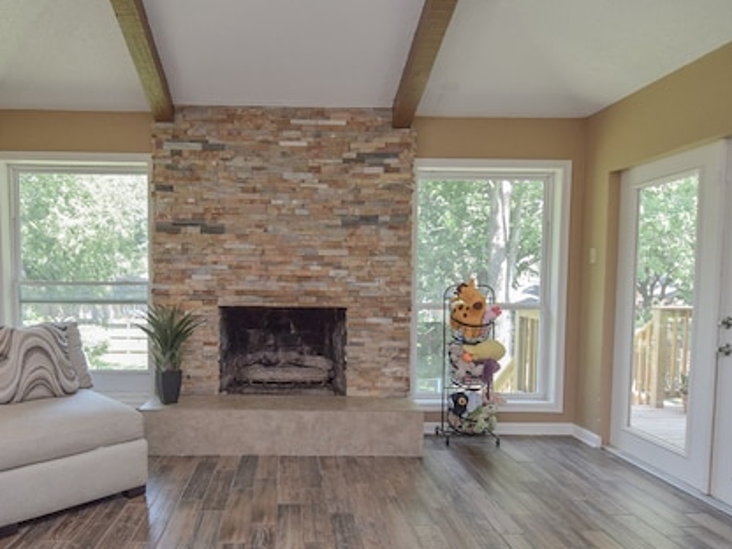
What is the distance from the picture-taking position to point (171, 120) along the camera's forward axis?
148 inches

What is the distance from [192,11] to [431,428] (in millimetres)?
3532

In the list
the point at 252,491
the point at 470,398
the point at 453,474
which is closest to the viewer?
the point at 252,491

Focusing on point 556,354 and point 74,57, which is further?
point 556,354

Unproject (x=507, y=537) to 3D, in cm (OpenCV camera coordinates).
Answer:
(69, 132, 255)

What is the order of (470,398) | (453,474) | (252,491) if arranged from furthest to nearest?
(470,398) > (453,474) > (252,491)

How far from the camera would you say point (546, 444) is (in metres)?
4.09

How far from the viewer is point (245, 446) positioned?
11.3ft

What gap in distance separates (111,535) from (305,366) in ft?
7.26

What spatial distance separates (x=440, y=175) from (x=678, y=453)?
2.54m

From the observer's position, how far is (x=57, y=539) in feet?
7.10

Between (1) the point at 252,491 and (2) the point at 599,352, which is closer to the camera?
(1) the point at 252,491

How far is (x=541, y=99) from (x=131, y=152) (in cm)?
322

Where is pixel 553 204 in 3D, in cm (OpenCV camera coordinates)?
(150, -56, 443)

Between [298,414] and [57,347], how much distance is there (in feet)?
5.51

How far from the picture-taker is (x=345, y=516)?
2.62 metres

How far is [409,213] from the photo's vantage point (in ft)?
13.5

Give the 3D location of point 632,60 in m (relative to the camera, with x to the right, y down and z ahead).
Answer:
(1.66, -1.35, 3.56)

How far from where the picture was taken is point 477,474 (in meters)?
3.37

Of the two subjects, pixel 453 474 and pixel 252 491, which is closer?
pixel 252 491

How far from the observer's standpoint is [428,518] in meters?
2.69

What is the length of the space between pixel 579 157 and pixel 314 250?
89.4 inches

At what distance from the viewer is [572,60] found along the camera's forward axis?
12.3 feet
